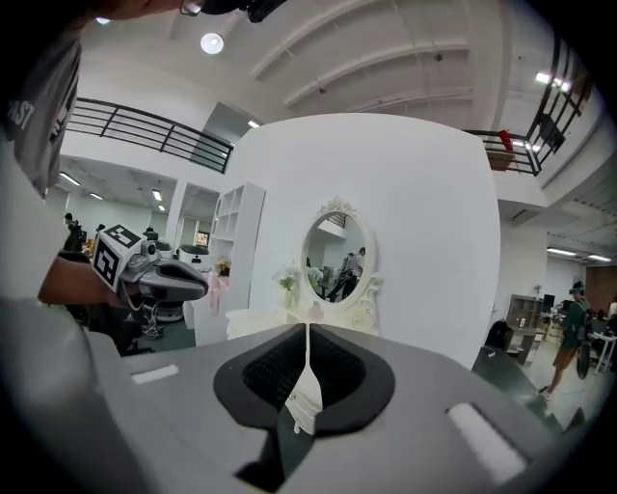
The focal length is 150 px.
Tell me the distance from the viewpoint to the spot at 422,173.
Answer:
60.7 cm
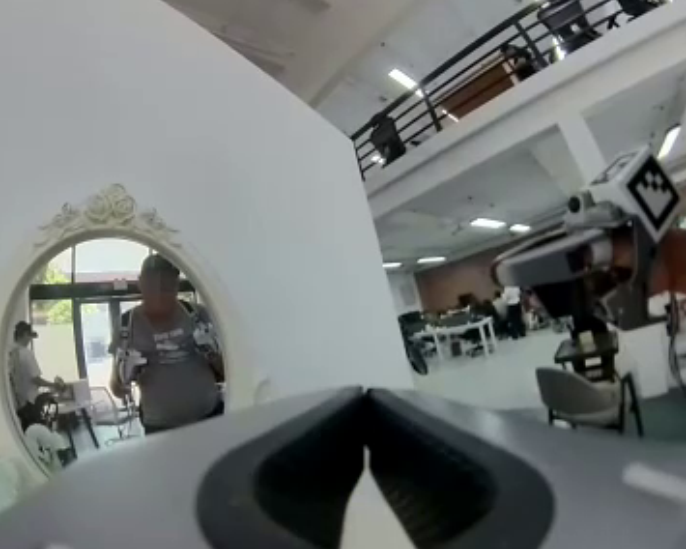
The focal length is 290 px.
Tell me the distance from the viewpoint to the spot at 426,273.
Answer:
594.3 cm
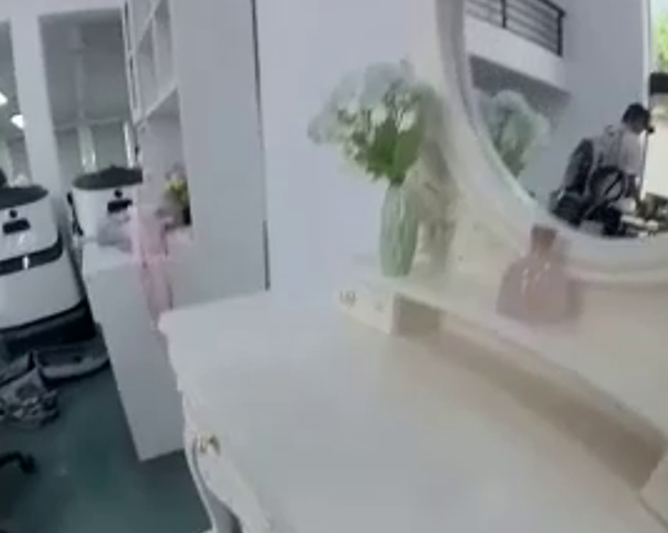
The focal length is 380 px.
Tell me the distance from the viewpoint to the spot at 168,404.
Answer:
122.9 cm
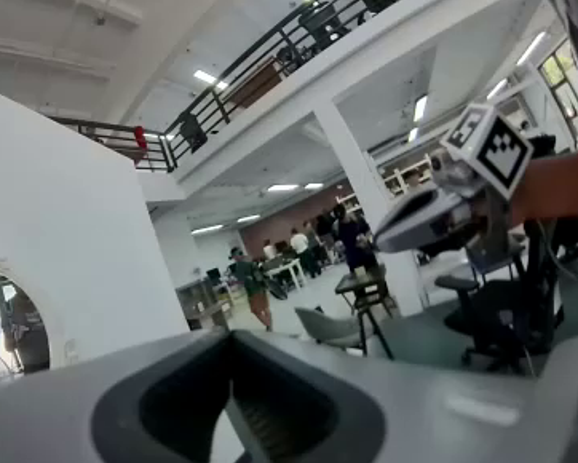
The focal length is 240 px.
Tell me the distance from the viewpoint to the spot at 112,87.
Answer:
364.2 cm
